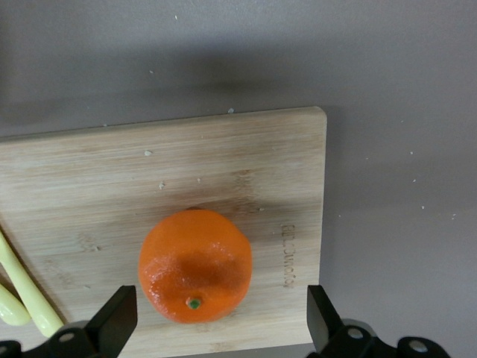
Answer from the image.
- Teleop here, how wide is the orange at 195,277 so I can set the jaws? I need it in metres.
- 0.070m
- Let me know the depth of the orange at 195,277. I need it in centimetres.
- 16.6cm
